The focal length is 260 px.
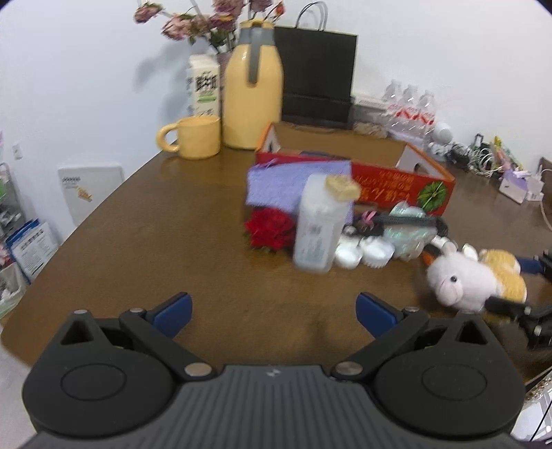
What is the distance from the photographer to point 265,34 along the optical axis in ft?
1.472

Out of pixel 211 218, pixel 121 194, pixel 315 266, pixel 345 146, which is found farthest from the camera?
pixel 345 146

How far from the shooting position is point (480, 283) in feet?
0.601

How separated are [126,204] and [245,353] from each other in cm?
29.8

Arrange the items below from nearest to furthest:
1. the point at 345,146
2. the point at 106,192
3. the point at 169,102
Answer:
the point at 345,146
the point at 169,102
the point at 106,192

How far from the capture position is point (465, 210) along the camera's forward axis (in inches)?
16.76

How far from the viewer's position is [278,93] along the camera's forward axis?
53.1 cm

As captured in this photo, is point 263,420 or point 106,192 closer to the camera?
point 263,420

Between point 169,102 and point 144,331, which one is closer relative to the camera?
point 144,331

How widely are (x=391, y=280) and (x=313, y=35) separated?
0.636 m

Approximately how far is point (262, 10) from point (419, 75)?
54.1 cm

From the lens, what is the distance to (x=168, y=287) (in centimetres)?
23.1

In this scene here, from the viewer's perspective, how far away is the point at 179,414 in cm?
4.1

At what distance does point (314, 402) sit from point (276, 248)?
0.227m

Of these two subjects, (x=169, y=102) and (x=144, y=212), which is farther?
(x=169, y=102)

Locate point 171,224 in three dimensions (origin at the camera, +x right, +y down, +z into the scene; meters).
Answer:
(-0.135, -0.009, 0.317)

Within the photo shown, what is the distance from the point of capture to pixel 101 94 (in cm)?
71.3

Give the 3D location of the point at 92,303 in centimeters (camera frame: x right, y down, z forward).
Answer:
(-18.1, 7.2, 20.1)

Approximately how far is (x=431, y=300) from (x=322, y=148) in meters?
0.420

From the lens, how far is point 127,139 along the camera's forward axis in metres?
0.823

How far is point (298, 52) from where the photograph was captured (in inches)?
22.27

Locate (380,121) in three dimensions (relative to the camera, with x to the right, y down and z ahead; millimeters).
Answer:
(293, -306, 630)

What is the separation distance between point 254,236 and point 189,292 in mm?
90
